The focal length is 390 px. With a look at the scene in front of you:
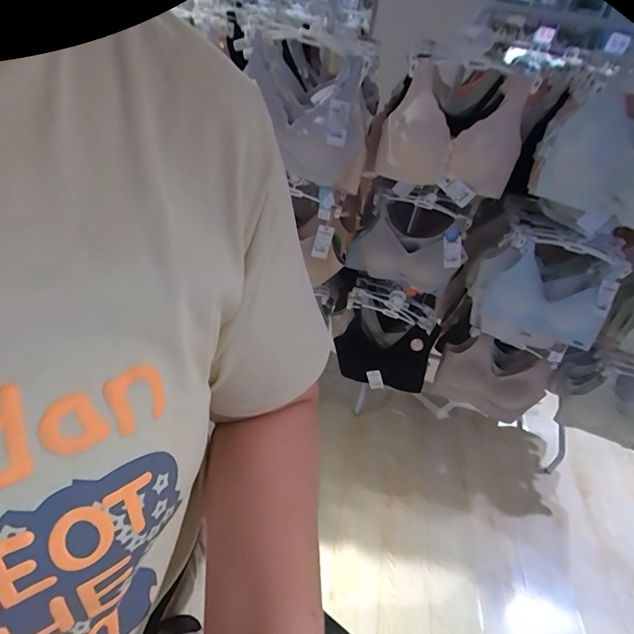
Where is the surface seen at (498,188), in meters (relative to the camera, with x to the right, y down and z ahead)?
(0.445, -0.316, 0.957)

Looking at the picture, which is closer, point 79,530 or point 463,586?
point 79,530

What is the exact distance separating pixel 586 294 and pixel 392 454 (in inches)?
39.09

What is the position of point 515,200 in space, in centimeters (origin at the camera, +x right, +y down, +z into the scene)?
(56.5, -33.2, 111.1)

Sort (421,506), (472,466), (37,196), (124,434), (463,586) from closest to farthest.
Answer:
(37,196) → (124,434) → (463,586) → (421,506) → (472,466)

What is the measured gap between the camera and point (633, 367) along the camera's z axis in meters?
1.215

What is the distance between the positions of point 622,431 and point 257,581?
152.3cm

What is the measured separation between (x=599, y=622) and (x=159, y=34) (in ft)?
5.954

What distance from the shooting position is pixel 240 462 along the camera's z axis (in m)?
0.281

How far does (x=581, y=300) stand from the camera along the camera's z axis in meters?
1.021

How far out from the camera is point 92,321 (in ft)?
0.490

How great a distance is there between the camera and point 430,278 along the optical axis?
1182mm

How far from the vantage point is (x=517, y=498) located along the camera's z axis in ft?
5.084

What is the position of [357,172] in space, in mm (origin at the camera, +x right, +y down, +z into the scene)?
(107, -379, 1020)

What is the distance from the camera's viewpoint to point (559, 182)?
2.906 feet

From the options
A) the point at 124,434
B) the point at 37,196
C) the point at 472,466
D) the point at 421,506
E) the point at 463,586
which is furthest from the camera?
the point at 472,466

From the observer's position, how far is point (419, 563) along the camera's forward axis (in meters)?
1.301

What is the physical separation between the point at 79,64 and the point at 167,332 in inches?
4.09

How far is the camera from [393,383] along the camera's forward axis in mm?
1426

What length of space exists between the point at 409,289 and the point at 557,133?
60.0 cm

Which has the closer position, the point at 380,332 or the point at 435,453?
the point at 380,332

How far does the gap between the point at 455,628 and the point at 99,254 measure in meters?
1.506

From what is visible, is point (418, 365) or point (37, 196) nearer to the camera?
point (37, 196)
